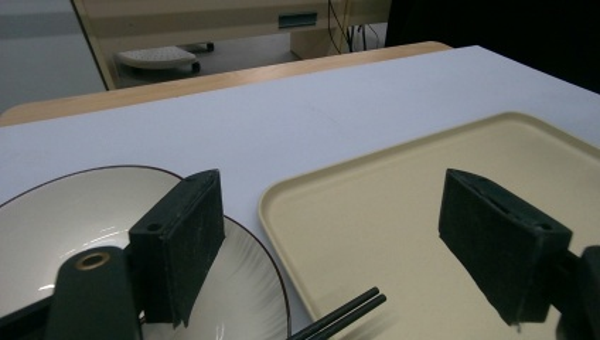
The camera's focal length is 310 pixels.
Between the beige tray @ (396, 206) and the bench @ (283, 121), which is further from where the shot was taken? bench
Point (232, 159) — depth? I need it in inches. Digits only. 12.2
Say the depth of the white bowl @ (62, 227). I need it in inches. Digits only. 6.9
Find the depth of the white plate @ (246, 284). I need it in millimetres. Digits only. 198
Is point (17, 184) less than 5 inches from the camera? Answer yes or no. no
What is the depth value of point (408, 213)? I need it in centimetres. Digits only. 26.6
